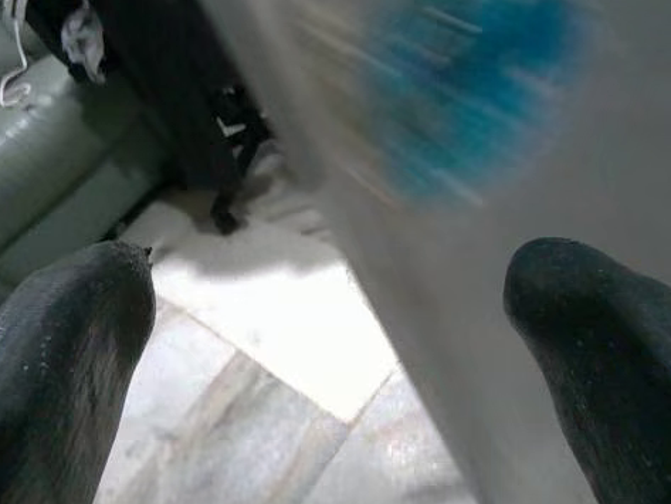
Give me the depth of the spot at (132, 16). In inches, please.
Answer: 36.0 inches
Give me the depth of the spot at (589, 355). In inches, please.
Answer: 3.2 inches
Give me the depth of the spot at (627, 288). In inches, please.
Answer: 3.0 inches
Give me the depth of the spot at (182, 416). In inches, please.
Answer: 40.8 inches
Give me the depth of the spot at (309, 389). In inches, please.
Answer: 38.1 inches
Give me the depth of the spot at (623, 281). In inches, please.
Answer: 3.1 inches
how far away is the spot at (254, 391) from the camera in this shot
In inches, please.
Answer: 39.7 inches
